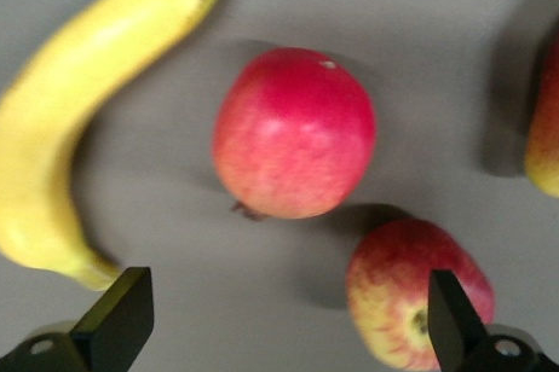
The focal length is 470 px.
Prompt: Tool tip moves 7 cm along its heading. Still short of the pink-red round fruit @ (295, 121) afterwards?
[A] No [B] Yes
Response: [A]

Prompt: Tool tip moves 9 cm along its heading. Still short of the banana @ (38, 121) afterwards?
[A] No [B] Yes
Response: [A]

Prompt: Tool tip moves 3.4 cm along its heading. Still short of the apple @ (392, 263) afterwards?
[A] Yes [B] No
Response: [A]

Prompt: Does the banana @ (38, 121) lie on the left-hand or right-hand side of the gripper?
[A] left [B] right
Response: [A]

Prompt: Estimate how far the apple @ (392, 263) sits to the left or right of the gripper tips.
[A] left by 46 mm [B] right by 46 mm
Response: [B]

